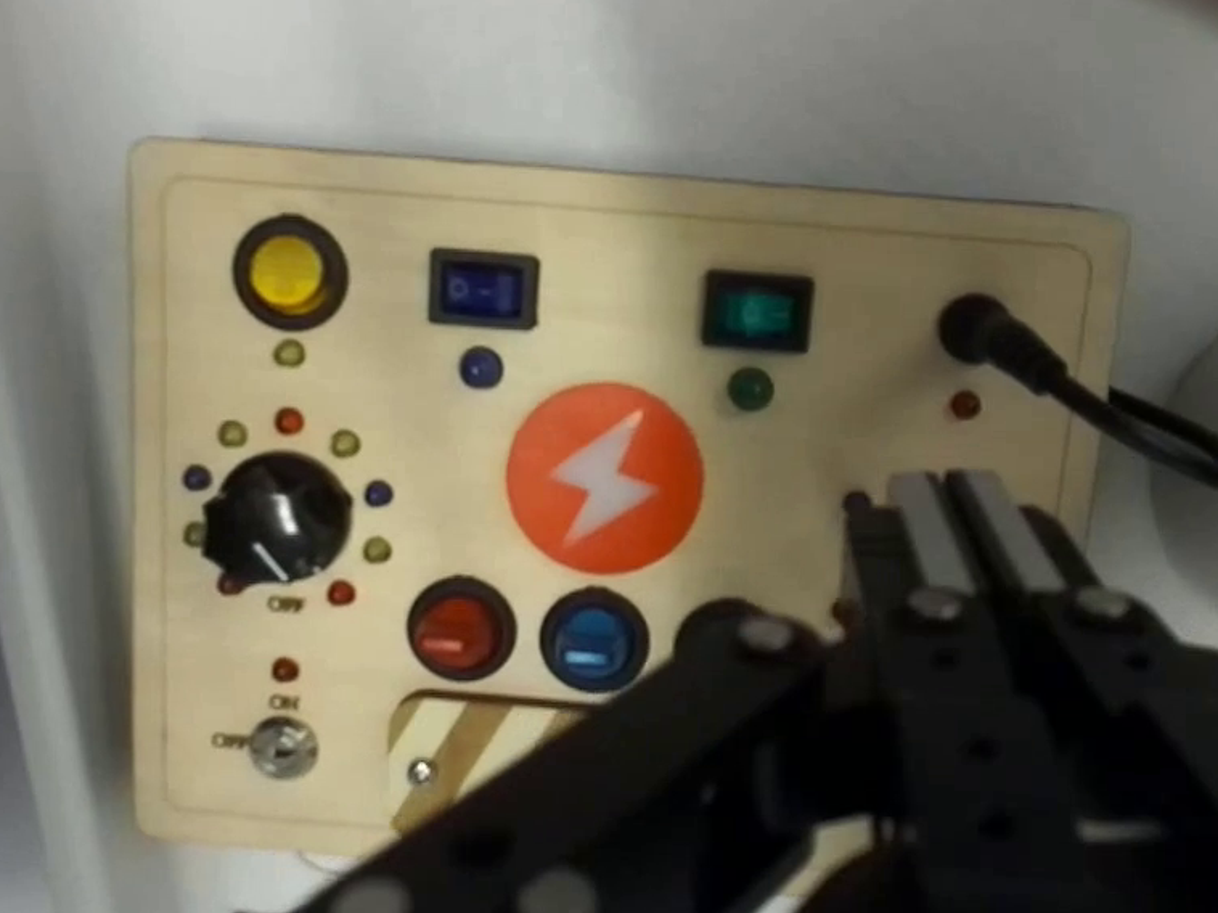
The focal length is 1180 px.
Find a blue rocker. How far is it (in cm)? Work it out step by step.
Position in the image: (484, 288)
Opposite edges: (430, 284), (536, 294)
Size in pixels = √((536 - 430)² + (294 - 284)²) = 106 px
Real size ≈ 2.1 cm
Depth = focal length · real size / size in pixels = 1180 · 2.1 / 106 = 23.4 cm
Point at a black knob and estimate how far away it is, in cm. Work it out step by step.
Position in the image: (275, 518)
Opposite edges: (277, 454), (277, 582)
Size in pixels = 582 - 454 = 128 px
Real size ≈ 2.6 cm
Depth = focal length · real size / size in pixels = 1180 · 2.6 / 128 = 24.0 cm
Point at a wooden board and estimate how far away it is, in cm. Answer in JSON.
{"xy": [659, 196], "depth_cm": 22.5}
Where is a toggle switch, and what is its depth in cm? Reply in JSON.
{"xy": [283, 748], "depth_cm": 24.9}
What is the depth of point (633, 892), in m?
0.101
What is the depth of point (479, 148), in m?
0.249
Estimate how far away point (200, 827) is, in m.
0.254
